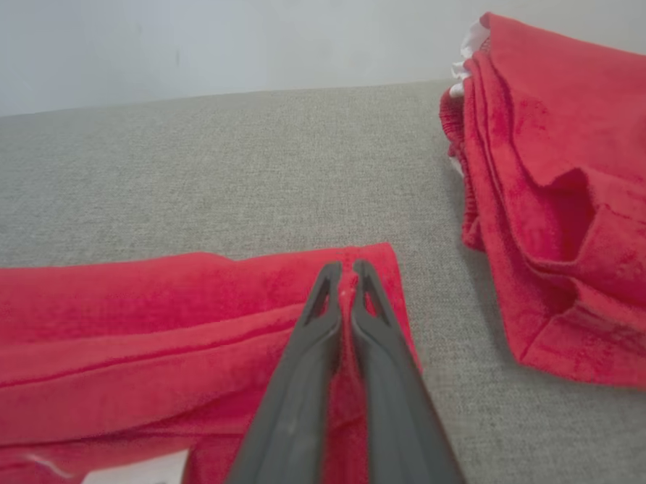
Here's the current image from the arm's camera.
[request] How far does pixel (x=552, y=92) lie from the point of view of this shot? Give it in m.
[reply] 0.140 meters.
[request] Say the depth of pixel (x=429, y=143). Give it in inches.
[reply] 8.3 inches.
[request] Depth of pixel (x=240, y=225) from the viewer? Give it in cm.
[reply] 16.3 centimeters.
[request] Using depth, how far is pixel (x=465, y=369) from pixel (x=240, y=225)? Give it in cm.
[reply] 10.9 centimeters.
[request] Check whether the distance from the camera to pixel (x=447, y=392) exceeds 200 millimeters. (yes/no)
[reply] No.
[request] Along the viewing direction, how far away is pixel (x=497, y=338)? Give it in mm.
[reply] 114 millimeters.
